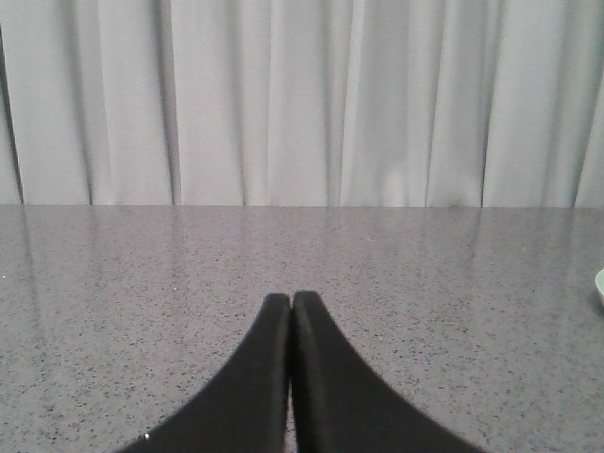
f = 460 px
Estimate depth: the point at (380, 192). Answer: ~77.1 cm
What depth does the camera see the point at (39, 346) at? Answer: ~36.5 cm
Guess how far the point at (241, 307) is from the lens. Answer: ~42.8 cm
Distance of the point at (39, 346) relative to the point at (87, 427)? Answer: ~11.4 cm
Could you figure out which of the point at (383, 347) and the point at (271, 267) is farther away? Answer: The point at (271, 267)
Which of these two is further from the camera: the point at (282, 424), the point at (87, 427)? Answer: The point at (87, 427)
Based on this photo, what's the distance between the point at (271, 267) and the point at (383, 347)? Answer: ~18.3 cm
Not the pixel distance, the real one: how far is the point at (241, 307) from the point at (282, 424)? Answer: ~37.1 cm
